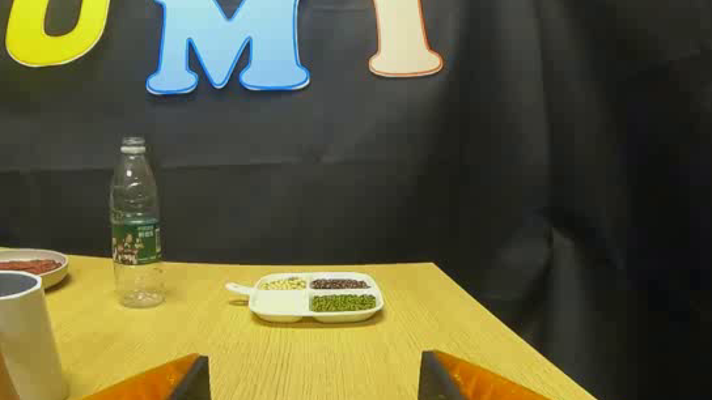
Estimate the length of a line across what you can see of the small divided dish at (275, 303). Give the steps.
Actual size ≈ 16.2 cm
Opposite edges: (246, 297), (382, 297)
Apparent size = 382 - 246 = 136 px
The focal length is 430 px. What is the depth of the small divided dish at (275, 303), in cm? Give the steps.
Distance from the camera = focal length × actual size / apparent size = 430 × 16.2 / 136 = 51.2 cm
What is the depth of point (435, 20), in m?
0.862
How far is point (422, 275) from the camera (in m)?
0.642
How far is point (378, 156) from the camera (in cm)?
86.8
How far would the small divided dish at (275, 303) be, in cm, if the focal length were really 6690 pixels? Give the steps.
Distance from the camera = focal length × actual size / apparent size = 6690 × 16.2 / 136 = 796.9 cm
